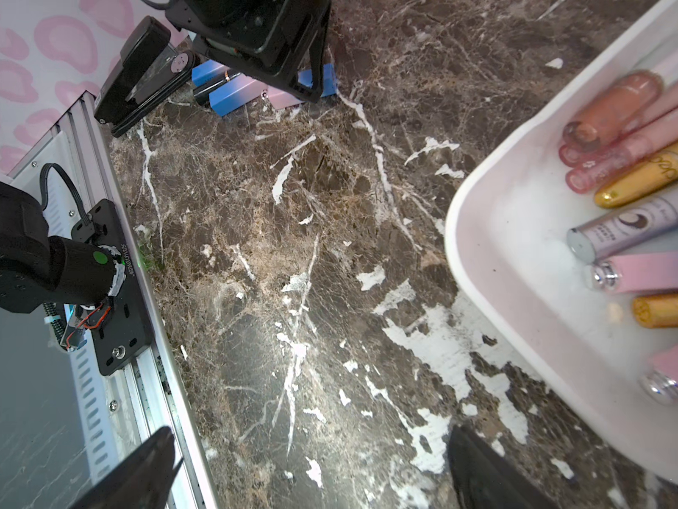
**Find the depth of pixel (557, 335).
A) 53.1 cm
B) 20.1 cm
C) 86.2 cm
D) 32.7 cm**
B

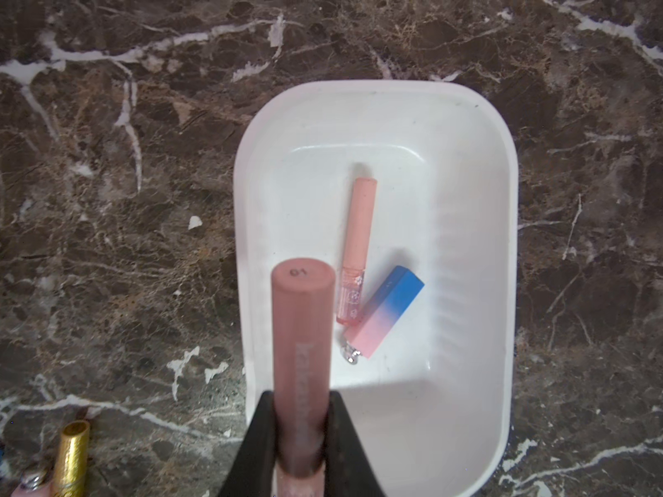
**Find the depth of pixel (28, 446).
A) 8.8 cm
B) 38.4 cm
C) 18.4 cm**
C

